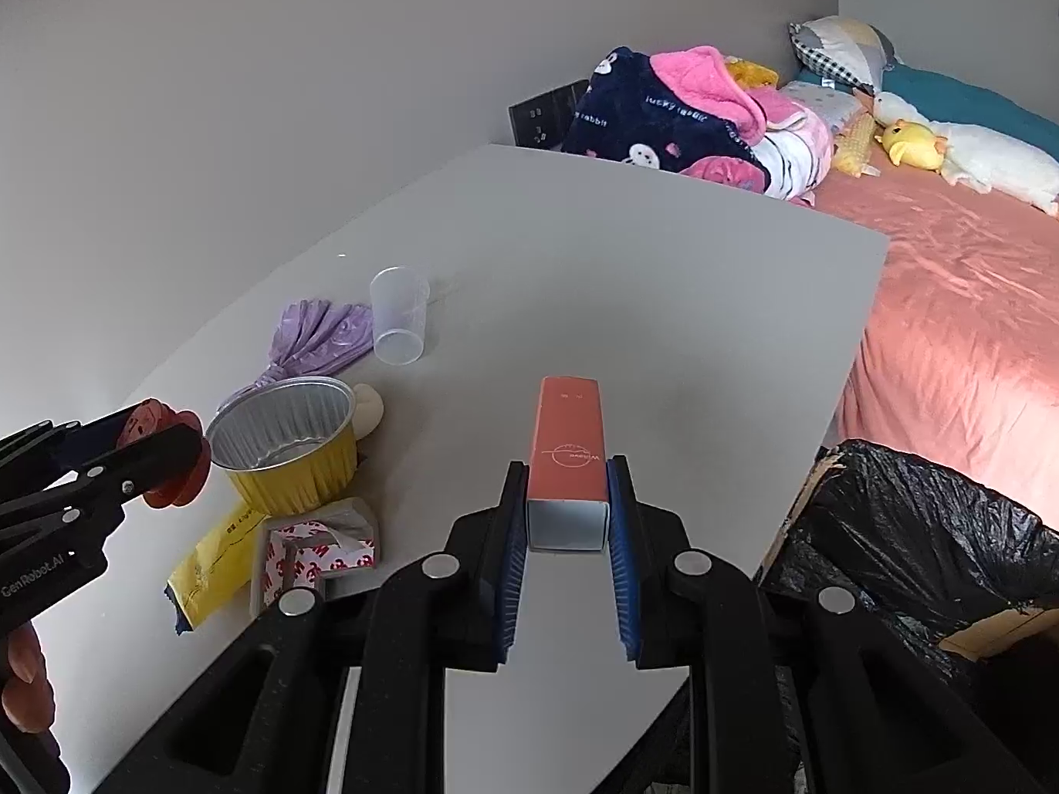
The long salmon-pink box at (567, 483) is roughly 0.019 meters across.
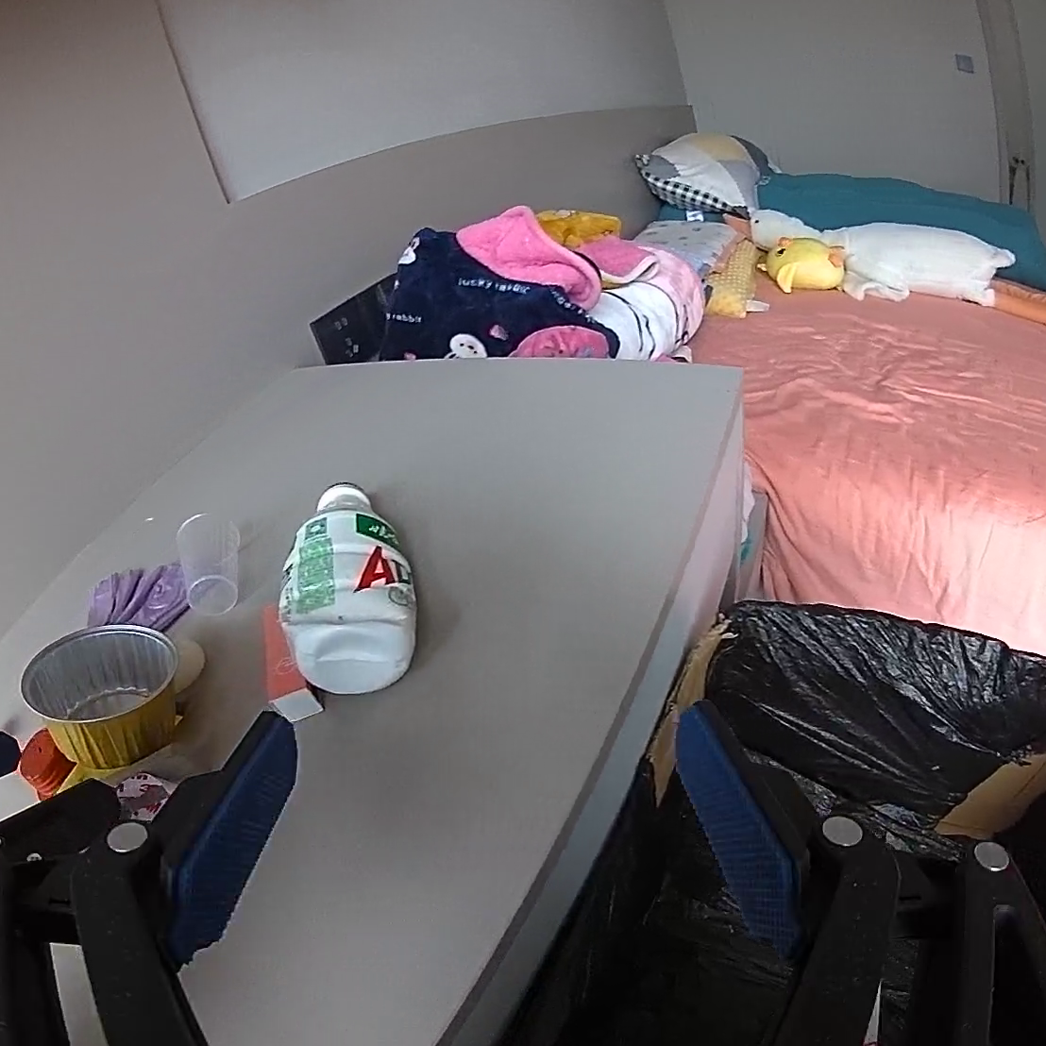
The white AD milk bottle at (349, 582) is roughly 0.063 meters across.
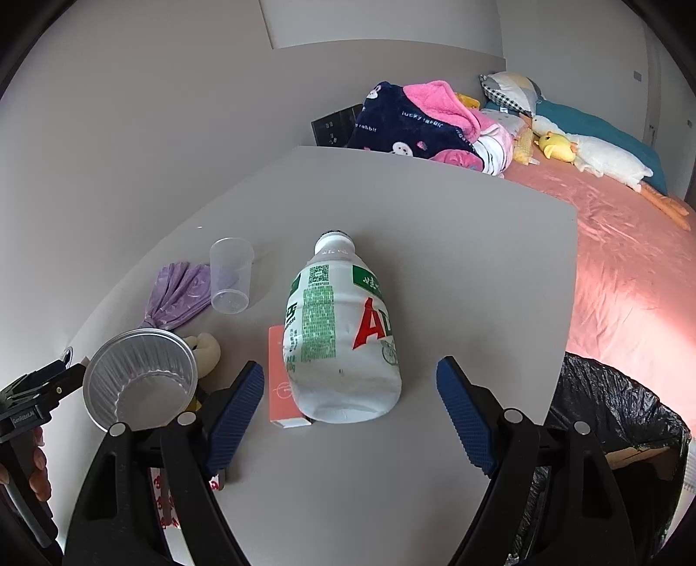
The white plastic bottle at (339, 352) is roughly 0.063 meters across.
